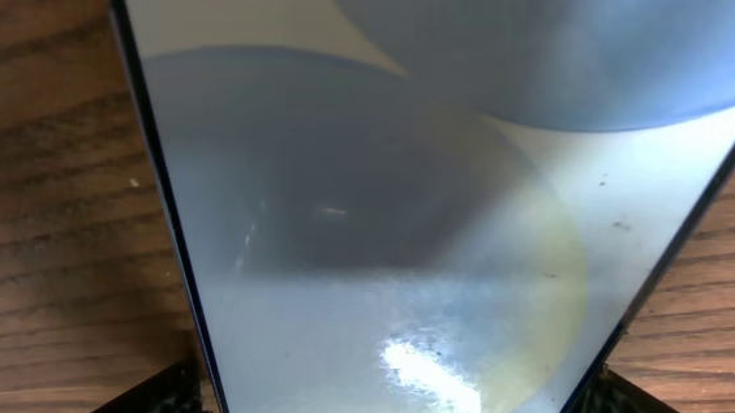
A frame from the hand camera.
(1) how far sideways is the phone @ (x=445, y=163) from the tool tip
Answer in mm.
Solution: 11 mm right
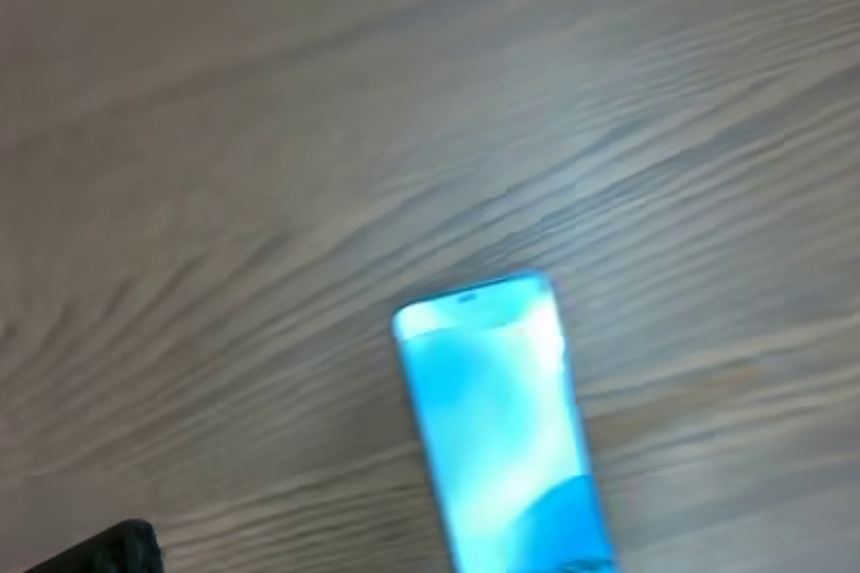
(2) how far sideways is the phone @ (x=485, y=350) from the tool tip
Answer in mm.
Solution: 11 mm left
